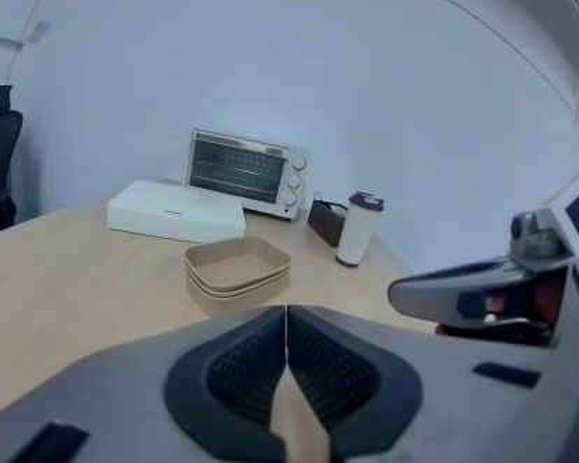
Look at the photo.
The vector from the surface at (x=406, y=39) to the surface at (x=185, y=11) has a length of 108.3 cm.
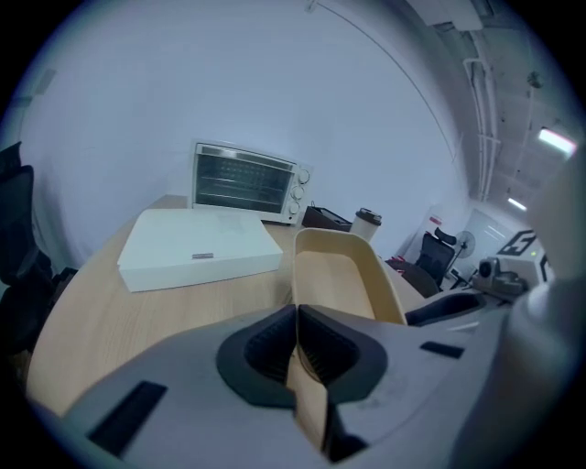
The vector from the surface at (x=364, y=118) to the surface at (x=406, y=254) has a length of 186.0 cm.
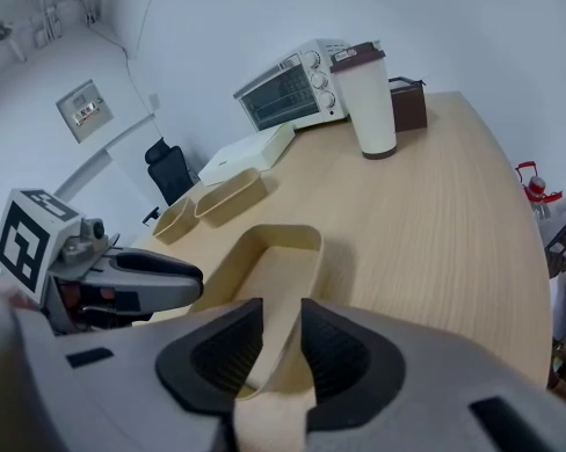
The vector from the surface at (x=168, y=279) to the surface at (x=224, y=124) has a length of 135.1 cm.
